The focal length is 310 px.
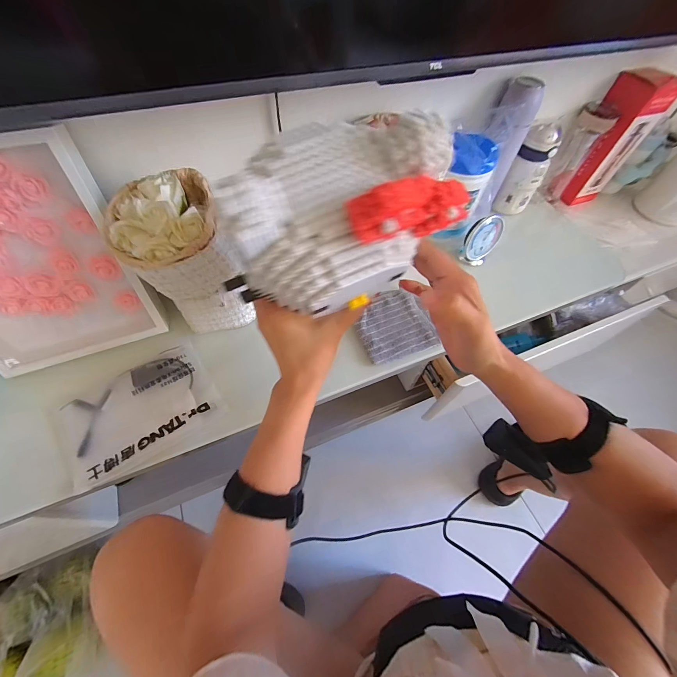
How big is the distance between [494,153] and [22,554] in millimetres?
1156

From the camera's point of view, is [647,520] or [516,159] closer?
[647,520]

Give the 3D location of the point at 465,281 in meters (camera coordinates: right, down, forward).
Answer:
(0.109, -0.049, 0.268)

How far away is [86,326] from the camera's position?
456mm

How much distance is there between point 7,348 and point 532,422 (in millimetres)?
652

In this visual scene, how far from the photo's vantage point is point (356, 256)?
0.684 ft

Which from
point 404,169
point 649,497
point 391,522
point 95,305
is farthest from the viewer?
point 391,522

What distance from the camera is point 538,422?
0.286 metres

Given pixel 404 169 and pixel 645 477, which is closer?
pixel 404 169

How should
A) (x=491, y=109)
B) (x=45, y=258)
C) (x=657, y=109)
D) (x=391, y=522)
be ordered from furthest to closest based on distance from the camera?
(x=391, y=522)
(x=657, y=109)
(x=491, y=109)
(x=45, y=258)

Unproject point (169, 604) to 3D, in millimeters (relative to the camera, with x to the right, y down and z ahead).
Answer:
(-170, 268, 313)

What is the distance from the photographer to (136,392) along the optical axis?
43.4 cm

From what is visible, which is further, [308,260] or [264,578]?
[264,578]

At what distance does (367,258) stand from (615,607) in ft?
1.534

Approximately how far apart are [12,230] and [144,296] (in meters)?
0.147

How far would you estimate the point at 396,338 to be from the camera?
50.7 cm

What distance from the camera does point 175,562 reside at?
33.4 centimetres

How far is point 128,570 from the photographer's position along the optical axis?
1.022ft

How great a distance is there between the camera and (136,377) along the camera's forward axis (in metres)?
0.441

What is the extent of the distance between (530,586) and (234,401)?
19.71 inches

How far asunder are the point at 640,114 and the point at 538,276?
35.0 centimetres

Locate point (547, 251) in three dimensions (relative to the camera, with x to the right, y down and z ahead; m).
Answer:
(0.527, -0.220, 0.786)

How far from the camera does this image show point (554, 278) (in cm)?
78.3
